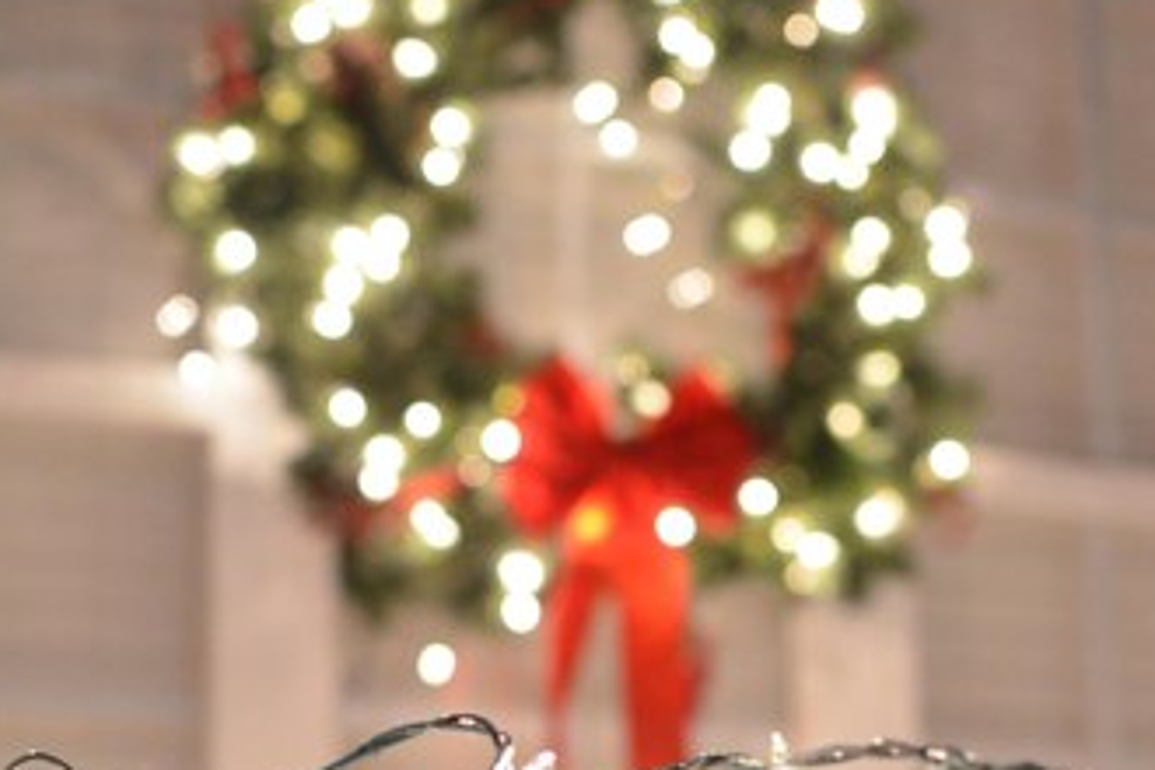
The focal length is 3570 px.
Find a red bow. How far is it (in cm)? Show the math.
Location: (624, 533)
Opposite edges: (593, 383), (642, 768)
Apparent size = √((642 - 593)² + (768 - 383)²) = 388 px
Actual size ≈ 29.4 cm
Distance = focal length · actual size / apparent size = 3570 · 29.4 / 388 = 270.5 cm
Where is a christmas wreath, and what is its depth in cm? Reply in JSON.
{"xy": [407, 288], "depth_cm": 270.3}
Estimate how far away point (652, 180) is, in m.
2.979
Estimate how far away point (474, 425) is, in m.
2.695
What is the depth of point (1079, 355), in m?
3.117
